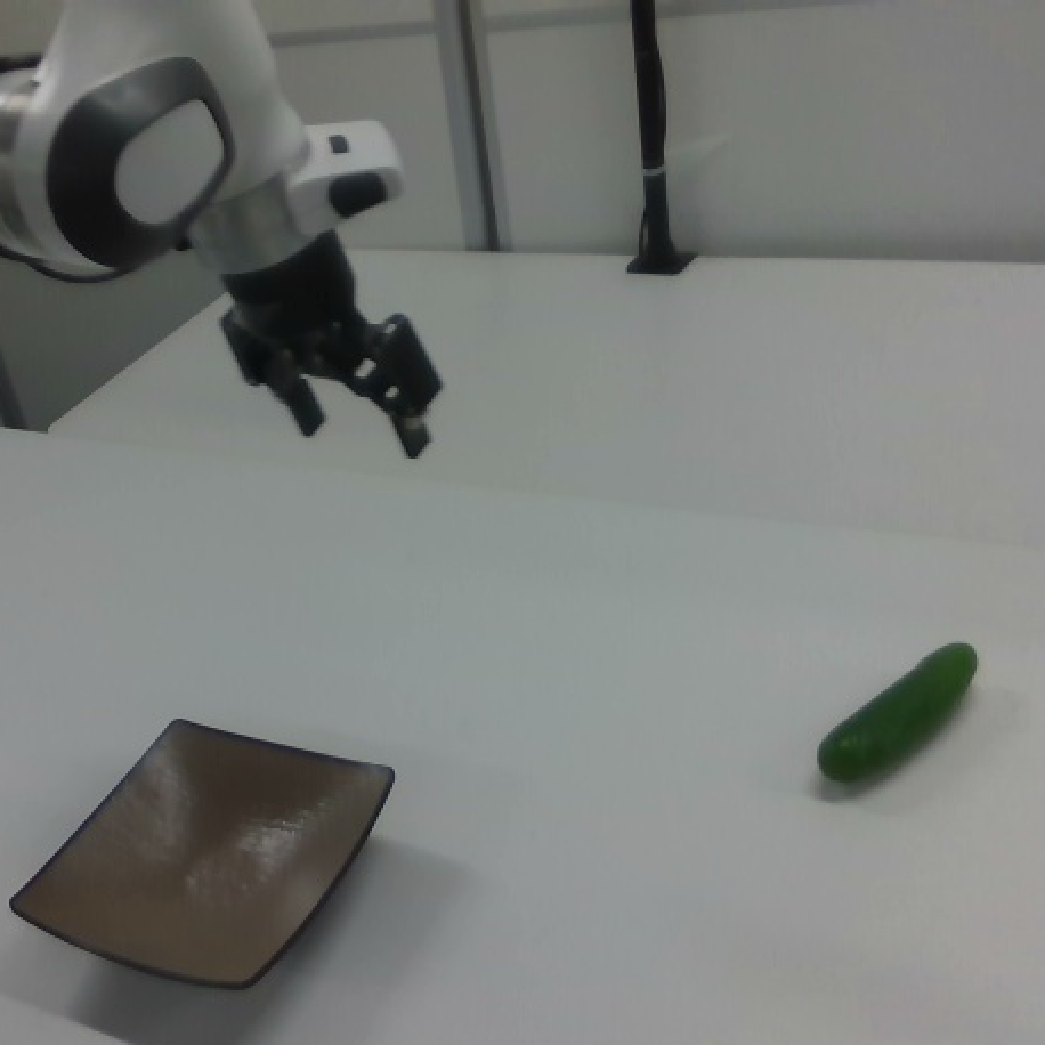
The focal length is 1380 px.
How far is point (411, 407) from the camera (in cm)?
84.6
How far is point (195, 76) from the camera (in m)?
0.694
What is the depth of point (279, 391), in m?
0.922
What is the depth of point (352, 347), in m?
0.839
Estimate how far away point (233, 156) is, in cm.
73.6
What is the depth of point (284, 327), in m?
0.821
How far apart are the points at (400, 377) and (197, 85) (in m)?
0.216
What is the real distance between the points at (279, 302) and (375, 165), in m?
0.097
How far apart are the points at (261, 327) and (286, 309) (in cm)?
2.4
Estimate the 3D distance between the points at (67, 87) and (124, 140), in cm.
4.0
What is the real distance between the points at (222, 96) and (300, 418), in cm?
26.7
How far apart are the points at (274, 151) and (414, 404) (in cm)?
17.7
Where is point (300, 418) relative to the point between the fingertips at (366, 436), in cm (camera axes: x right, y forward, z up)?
-4.5, 1.1, 1.3
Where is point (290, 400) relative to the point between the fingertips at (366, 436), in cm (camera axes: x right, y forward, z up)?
-5.0, 0.0, 2.4
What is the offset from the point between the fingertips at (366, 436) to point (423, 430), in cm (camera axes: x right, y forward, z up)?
3.6, -4.7, 0.1
